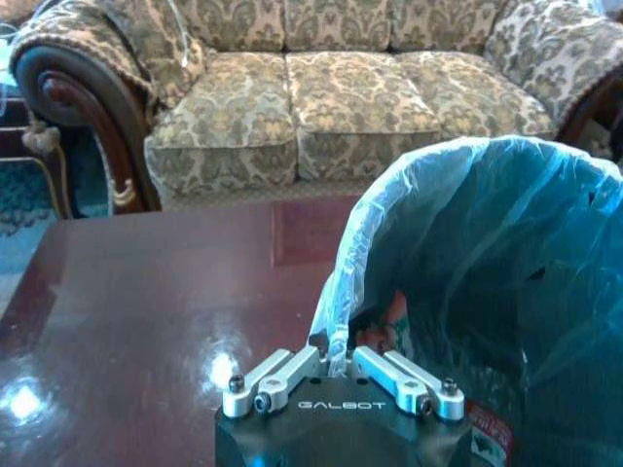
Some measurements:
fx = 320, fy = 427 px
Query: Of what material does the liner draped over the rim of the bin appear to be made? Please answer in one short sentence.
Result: The liner appears to be made of thin plastic.
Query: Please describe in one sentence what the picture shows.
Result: A robotic gripper holds the edge of a plastic liner in a bin beside a glossy dark reddish-brown surface, with a floral-patterned sofa in the background.
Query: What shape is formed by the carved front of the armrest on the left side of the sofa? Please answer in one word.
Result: Spiral
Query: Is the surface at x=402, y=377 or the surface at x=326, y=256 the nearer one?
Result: surface at x=402, y=377
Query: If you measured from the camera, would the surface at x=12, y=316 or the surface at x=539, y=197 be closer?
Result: surface at x=539, y=197
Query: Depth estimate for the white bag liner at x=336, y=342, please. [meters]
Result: 0.178
